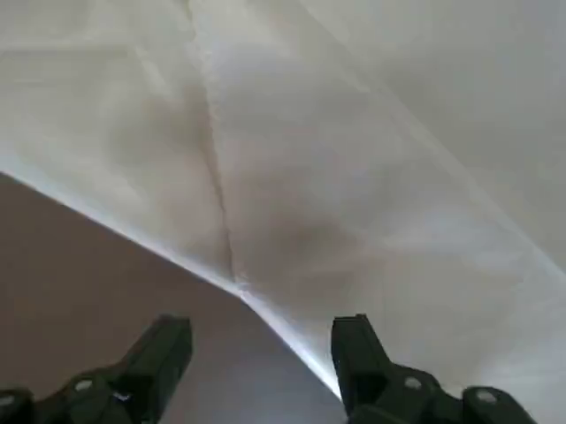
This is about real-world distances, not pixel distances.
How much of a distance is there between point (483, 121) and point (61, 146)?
235 mm

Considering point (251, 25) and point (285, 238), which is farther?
point (285, 238)

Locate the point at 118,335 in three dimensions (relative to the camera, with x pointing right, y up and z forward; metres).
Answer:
(-0.112, -0.080, 0.227)

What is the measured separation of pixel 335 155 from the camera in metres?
0.20

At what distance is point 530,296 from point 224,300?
0.698ft

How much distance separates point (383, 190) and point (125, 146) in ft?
0.49

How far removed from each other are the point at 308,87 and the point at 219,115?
4.9 centimetres

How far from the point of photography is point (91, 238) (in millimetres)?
202

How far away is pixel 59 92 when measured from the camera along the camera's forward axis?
17.4 cm

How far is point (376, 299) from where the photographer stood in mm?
230

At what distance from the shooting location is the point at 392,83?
0.601 ft

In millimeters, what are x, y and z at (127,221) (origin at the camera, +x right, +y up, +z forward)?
(-92, -3, 199)

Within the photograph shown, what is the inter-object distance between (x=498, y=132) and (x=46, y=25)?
0.801 ft

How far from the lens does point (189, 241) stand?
0.21 metres

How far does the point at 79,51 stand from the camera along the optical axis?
0.550 feet

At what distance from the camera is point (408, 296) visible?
9.18 inches

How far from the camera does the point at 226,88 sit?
7.03 inches

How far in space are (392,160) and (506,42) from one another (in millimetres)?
83

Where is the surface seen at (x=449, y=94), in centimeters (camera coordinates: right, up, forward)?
(9.0, 6.7, 18.7)

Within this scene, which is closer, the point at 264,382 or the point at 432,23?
the point at 432,23

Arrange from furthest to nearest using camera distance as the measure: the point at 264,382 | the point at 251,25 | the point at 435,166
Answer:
1. the point at 264,382
2. the point at 435,166
3. the point at 251,25

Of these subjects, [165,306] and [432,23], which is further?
[165,306]

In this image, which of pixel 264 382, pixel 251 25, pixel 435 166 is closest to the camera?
pixel 251 25
